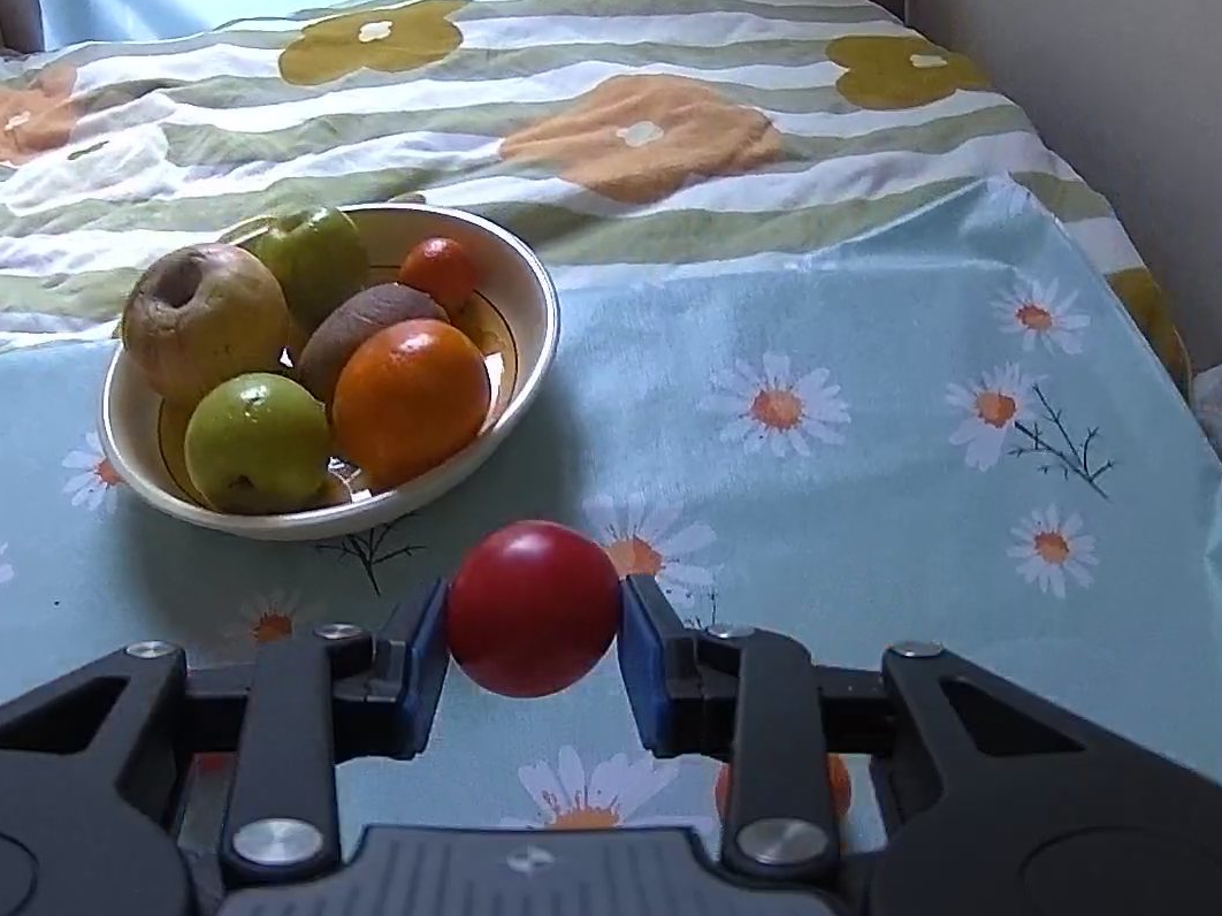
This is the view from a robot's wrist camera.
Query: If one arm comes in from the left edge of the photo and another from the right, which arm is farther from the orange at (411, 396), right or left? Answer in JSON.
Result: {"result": "right"}
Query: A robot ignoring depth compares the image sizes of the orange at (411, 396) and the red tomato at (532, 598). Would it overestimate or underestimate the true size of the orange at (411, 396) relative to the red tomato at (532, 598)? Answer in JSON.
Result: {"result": "underestimate"}
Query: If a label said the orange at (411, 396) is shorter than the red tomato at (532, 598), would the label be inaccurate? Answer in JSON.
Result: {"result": "yes"}
